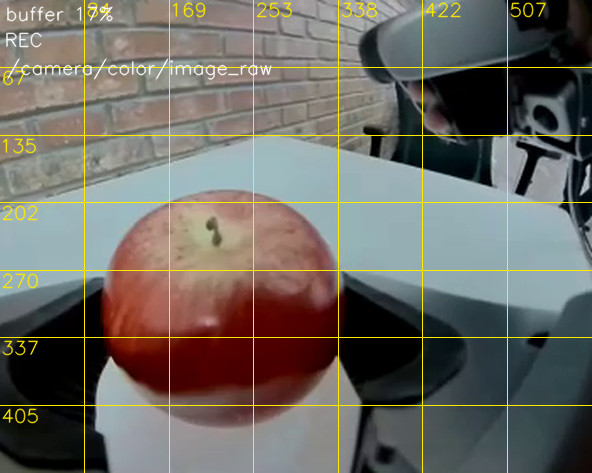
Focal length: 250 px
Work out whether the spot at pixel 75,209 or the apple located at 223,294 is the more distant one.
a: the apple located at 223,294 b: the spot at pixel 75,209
b
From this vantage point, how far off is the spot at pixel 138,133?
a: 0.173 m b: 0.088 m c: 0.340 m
c
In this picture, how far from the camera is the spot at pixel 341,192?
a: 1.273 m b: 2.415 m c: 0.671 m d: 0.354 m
d
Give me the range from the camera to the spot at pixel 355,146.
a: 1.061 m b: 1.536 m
a
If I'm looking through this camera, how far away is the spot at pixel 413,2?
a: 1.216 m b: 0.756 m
a
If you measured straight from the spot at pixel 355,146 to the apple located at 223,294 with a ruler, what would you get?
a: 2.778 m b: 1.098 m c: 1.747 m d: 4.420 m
b
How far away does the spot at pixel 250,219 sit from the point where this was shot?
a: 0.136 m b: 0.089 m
b
